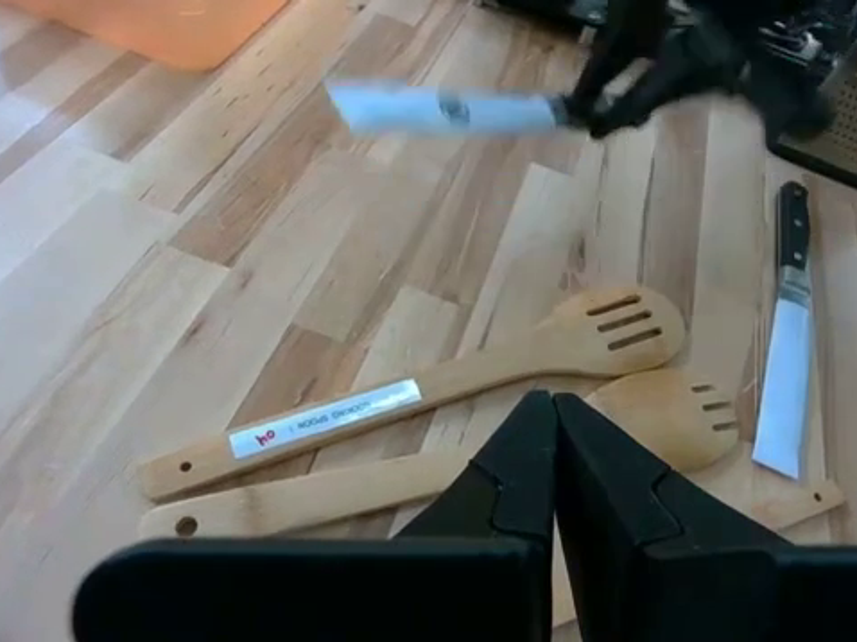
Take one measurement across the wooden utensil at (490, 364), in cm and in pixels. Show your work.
True span ≈ 28.2 cm
Edge pixels: (188, 445), (679, 314)
Span in pixels = √((679 − 188)² + (445 − 314)²) = 508 px
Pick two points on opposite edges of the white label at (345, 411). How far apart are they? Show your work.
True span ≈ 9.1 cm
Edge pixels: (232, 447), (419, 388)
Span in pixels = √((419 − 232)² + (447 − 388)²) = 196 px
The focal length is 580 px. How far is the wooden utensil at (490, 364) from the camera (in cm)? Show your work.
Distance from the camera = focal length × true span / span in pixels = 580 × 28.2 / 508 = 32.2 cm
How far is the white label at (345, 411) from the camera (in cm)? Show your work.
Distance from the camera = focal length × true span / span in pixels = 580 × 9.1 / 196 = 26.9 cm
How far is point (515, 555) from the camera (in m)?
0.036
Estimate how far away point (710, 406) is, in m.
0.332
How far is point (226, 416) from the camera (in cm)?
27.3
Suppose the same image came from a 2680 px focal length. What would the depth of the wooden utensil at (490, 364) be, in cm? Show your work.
Distance from the camera = focal length × true span / span in pixels = 2680 × 28.2 / 508 = 148.8 cm
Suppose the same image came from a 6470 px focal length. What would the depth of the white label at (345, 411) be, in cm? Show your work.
Distance from the camera = focal length × true span / span in pixels = 6470 × 9.1 / 196 = 300.4 cm
